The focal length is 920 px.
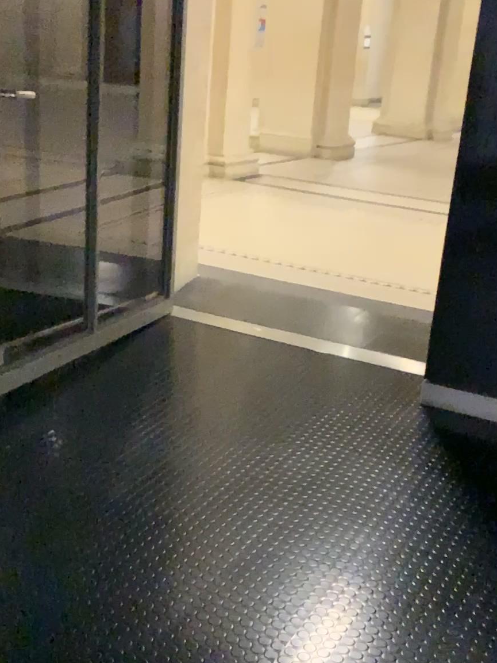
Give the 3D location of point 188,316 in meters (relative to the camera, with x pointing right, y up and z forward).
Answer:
(-0.29, 0.07, 4.40)

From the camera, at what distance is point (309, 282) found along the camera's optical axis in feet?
16.2

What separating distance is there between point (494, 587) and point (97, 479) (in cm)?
124

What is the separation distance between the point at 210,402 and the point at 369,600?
126 centimetres

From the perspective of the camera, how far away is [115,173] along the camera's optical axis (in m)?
3.70

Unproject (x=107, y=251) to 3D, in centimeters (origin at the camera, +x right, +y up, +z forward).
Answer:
(-58, 33, 376)

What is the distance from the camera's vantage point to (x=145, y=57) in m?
3.88

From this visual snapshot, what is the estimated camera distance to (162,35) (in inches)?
156

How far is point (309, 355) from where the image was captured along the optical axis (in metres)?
3.99

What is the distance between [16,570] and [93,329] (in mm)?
1483

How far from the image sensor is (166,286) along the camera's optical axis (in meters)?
4.37

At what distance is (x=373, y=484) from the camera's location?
2972mm

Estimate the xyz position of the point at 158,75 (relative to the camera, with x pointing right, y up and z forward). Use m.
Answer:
(-0.39, 1.11, 3.99)

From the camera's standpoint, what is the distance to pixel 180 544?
2.59 m

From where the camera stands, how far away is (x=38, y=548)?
2536 millimetres
